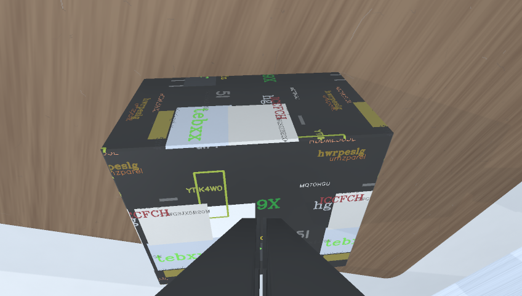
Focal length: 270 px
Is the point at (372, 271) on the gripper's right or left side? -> right
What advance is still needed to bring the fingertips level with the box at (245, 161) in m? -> approx. 0.009m
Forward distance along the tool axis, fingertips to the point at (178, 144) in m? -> approx. 0.006m
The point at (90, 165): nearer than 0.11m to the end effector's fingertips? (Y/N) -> N
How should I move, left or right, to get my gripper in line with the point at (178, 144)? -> left
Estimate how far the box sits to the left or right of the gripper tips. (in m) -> left: 0.006m
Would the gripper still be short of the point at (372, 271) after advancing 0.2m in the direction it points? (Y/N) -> N
